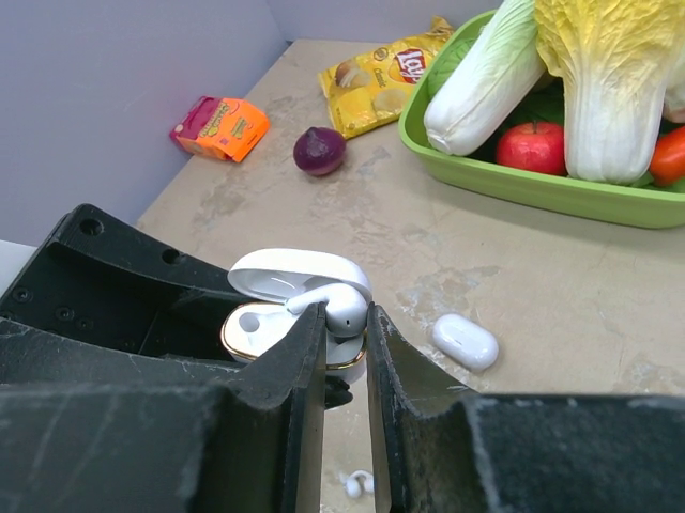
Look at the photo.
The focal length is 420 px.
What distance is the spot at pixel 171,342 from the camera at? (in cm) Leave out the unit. 19
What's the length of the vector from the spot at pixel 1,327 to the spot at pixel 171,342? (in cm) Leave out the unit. 6
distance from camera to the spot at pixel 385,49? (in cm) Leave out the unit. 68
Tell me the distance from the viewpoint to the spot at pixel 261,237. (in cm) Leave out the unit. 59
